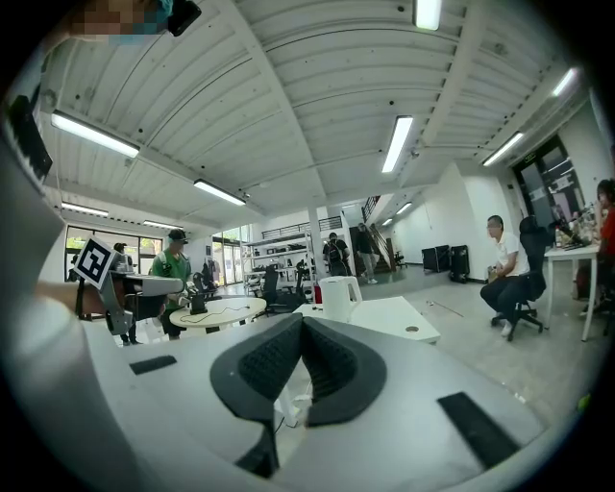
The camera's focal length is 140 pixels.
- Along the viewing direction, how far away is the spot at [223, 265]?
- 515 centimetres.
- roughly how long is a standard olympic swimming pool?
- an olympic swimming pool is 50 meters long.
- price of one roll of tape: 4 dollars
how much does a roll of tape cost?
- a roll of tape costs 4 dollars.
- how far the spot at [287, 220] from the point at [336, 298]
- 480 centimetres.
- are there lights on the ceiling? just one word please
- yes
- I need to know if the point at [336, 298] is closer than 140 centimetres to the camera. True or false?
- True.
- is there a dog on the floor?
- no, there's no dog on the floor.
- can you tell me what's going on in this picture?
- it's a wide fisheye view from a gripper in a big white workshop-like room, with several people standing or sitting around tables and shelves.
